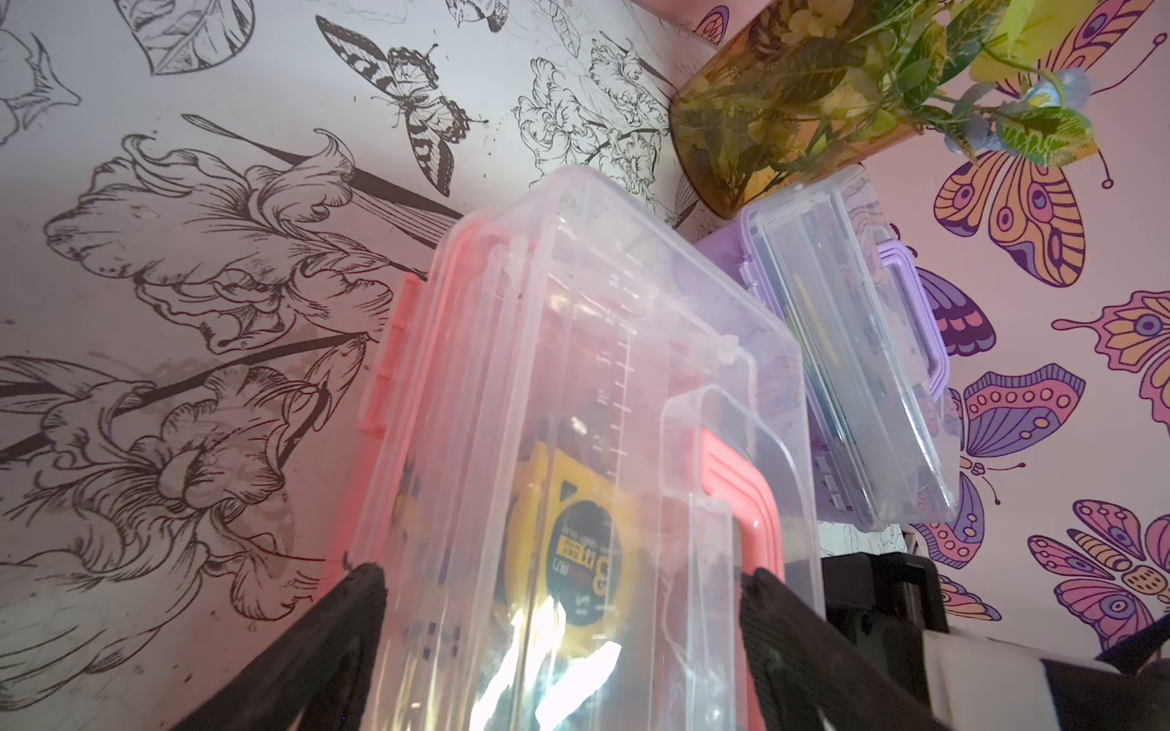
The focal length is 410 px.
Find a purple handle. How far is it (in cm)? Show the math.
Pixel: (896, 257)
Endpoints: (889, 240), (945, 388)
Apparent size = √((945 − 889)² + (388 − 240)²) = 158 px
Actual size ≈ 12.0 cm
Depth = focal length × actual size ÷ apparent size = 410 × 12.0 ÷ 158 = 31.1 cm
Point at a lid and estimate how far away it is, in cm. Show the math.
Pixel: (826, 270)
Endpoints: (798, 188), (920, 521)
Apparent size = √((920 − 798)² + (521 − 188)²) = 355 px
Actual size ≈ 24.5 cm
Depth = focal length × actual size ÷ apparent size = 410 × 24.5 ÷ 355 = 28.3 cm
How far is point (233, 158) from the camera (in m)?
0.168
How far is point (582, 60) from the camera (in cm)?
34.1
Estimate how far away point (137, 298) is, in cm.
14.2
